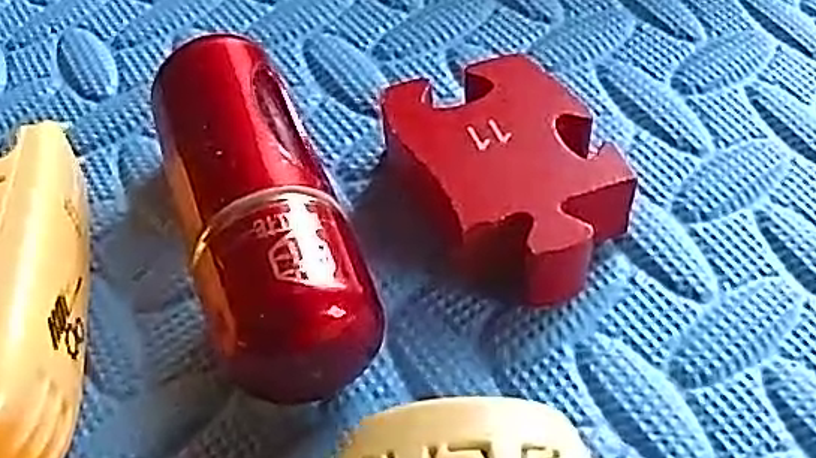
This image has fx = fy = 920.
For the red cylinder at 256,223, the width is 24 mm.
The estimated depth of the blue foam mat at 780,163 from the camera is 171 mm.
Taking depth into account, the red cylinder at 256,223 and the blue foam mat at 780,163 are 102 mm apart.
